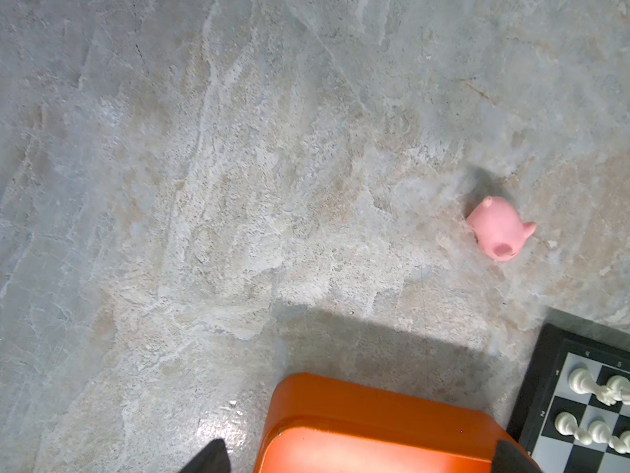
Is the white pawn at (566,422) positioned to the right of the end effector? Return a boolean. True
Would translating the gripper in the image's +x direction increase its horizontal distance from the pink pig toy? Return a boolean. False
To head to the white pawn, should the pink pig toy move down or up in the image? Down
